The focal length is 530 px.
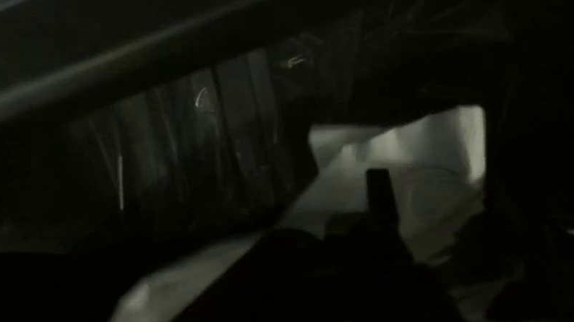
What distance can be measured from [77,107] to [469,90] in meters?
0.40

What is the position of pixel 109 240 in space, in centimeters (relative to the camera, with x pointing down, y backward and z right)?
(5.9, -41.9, -13.1)

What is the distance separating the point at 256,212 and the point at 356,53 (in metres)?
0.18

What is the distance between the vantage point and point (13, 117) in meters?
0.12

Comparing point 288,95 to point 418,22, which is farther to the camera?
point 288,95

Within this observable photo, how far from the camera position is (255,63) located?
513 mm

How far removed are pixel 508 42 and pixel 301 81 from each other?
0.624 ft

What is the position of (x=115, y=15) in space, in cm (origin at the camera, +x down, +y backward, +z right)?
(-2.8, -10.4, -3.2)

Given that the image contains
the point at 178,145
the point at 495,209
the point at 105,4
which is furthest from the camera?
the point at 178,145

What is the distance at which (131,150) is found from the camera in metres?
0.44

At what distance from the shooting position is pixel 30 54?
109 millimetres

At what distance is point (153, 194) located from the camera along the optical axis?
0.46 m

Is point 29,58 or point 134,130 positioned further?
point 134,130

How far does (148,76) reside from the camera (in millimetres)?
111

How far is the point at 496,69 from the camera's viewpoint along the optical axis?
442mm

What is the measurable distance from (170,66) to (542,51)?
376 mm

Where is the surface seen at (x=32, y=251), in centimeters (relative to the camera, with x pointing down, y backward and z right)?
(5.7, -36.1, -16.0)

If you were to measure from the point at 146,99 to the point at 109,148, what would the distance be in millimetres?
58

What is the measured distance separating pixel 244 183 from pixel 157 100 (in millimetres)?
112

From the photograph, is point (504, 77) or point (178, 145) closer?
point (504, 77)

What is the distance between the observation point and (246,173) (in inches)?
20.17

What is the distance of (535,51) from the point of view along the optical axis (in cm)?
41.0

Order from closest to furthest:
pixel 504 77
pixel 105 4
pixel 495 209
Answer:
pixel 105 4
pixel 495 209
pixel 504 77
